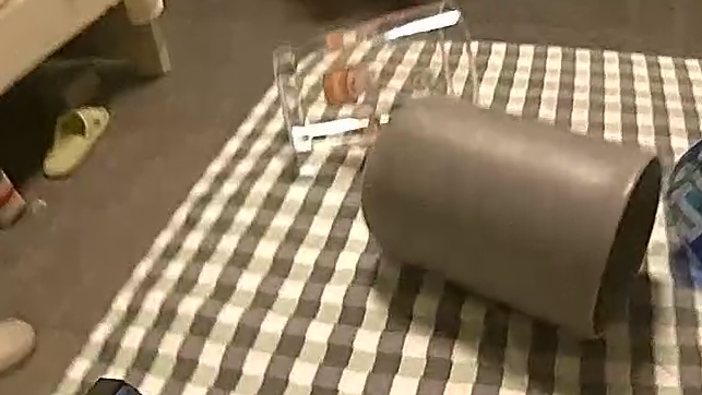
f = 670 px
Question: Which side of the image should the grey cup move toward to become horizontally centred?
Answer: Left

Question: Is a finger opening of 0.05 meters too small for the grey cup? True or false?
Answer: True

